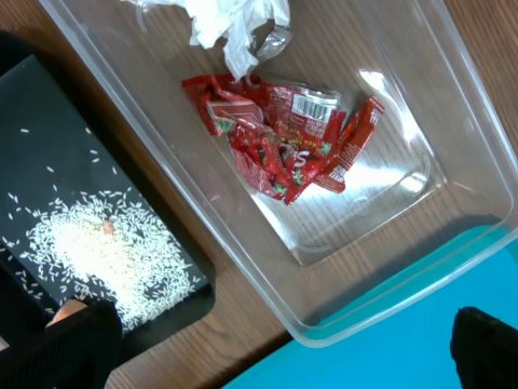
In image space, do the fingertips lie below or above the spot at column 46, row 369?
Above.

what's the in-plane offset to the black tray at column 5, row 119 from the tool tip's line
Left 23.9 cm and up 0.0 cm.

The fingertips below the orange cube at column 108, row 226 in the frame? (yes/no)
Yes.

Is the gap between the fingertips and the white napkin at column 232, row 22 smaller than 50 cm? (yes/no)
Yes.

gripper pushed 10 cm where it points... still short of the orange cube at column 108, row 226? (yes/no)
Yes.

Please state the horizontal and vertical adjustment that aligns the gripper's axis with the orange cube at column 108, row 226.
Left 16.3 cm and down 9.4 cm.

